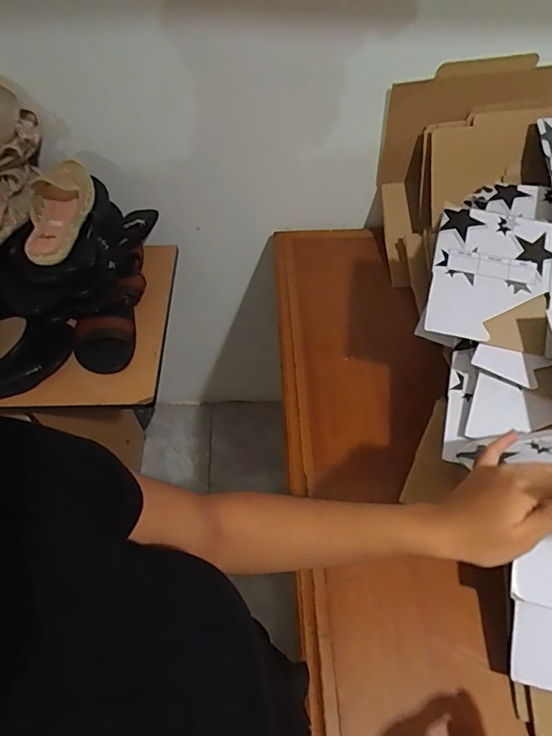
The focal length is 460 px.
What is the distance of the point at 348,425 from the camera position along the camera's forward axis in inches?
28.25

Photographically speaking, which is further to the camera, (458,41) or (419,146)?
(419,146)

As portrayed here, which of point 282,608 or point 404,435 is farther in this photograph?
point 404,435

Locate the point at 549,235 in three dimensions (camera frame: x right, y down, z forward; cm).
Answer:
(35.9, -17.5, 60.2)

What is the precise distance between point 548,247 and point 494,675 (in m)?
0.528

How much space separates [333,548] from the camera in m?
0.386

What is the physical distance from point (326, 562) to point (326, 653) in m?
0.237

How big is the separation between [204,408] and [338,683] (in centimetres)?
115.7

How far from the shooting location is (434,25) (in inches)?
29.36

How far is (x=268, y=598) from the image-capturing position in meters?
0.590

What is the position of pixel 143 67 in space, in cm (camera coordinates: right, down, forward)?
(-24.3, -54.9, 83.7)

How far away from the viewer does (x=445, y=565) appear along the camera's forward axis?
594mm

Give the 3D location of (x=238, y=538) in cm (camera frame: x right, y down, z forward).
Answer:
(-3.2, 14.7, 39.4)

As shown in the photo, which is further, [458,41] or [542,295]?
[458,41]

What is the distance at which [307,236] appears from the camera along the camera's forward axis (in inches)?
40.11

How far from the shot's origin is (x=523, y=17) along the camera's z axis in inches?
29.35

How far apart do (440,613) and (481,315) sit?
372 millimetres

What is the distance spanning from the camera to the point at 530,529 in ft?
1.115

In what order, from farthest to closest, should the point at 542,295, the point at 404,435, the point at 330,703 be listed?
1. the point at 404,435
2. the point at 542,295
3. the point at 330,703

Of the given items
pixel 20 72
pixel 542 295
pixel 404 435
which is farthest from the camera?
pixel 20 72

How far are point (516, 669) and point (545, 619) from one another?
6.3cm

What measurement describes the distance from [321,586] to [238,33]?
89.2cm

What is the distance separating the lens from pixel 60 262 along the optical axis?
0.715 meters
